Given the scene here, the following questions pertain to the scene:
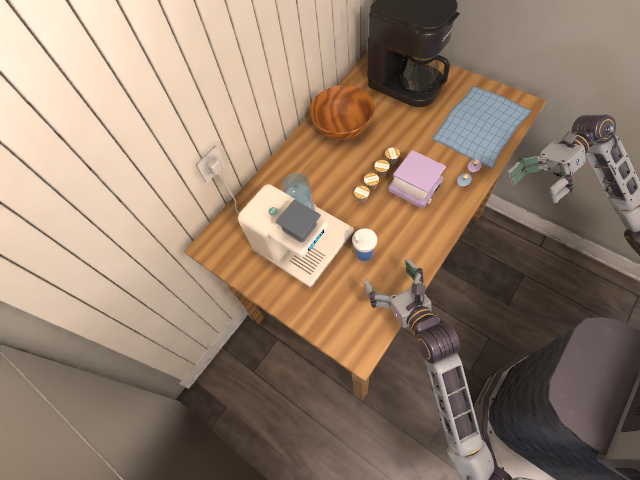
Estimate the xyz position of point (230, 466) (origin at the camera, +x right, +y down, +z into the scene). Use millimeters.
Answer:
(-299, 756, 1409)

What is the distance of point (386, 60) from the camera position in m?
1.431

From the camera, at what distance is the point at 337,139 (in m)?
1.433

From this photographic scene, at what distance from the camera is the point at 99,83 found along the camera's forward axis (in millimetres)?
832

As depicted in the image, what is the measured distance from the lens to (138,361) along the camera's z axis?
57.61 inches

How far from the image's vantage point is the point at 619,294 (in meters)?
1.893

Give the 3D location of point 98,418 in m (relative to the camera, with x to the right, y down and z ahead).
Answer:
(-0.492, 0.396, 0.936)

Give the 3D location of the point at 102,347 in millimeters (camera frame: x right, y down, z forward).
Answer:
(-652, 322, 1265)

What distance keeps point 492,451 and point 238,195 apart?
1218 mm

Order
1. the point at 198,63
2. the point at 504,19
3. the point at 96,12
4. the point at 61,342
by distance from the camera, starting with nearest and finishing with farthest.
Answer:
the point at 96,12, the point at 198,63, the point at 61,342, the point at 504,19

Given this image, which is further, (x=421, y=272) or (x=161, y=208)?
(x=161, y=208)

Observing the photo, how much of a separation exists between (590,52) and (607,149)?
0.426 meters

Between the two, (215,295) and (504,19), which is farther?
(215,295)

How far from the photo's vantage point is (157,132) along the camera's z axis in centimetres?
101.3

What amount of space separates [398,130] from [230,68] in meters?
0.626

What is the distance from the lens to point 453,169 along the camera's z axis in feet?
4.500

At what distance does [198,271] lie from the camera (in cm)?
147.0

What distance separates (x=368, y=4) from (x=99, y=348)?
1.457 m

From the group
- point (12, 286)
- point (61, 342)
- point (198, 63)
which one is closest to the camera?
point (12, 286)

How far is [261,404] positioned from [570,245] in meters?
1.605

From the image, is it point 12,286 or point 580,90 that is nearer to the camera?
point 12,286

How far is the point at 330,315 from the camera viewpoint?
1183 millimetres

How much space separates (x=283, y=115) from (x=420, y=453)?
4.573 ft
